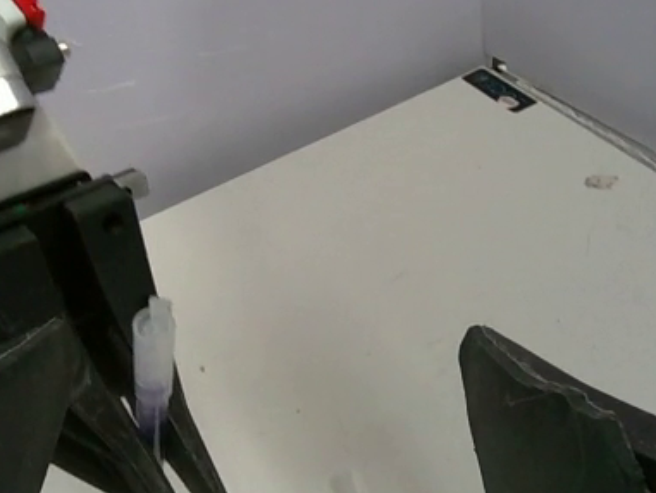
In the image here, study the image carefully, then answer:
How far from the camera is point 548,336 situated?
0.575m

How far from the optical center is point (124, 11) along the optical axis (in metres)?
0.694

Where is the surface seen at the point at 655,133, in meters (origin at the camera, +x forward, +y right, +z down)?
(0.732, 0.346, -0.119)

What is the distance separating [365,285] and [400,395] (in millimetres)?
131

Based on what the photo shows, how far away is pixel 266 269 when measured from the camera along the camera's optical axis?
0.693m

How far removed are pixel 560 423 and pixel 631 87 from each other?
2.364ft

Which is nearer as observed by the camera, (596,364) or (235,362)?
(596,364)

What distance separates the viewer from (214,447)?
0.552 metres

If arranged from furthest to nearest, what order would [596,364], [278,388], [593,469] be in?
[278,388] → [596,364] → [593,469]

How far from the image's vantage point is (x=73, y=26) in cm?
67.9

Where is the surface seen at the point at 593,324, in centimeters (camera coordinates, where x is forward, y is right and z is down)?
(57.6, 22.3, 6.6)

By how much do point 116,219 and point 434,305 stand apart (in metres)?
0.429

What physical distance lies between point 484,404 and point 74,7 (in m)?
0.663

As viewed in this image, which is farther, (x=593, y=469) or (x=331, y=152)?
(x=331, y=152)

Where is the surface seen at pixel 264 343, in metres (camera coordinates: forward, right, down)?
(0.622, -0.060, 0.090)

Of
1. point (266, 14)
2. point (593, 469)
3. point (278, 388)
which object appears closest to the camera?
point (593, 469)

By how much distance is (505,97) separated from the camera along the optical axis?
0.841 m

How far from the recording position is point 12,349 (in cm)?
12.0

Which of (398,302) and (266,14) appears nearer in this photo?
(398,302)

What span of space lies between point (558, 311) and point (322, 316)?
0.687 feet

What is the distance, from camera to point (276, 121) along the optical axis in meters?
0.851

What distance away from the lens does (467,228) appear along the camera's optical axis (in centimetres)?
68.7

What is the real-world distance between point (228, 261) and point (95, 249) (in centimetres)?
48.8
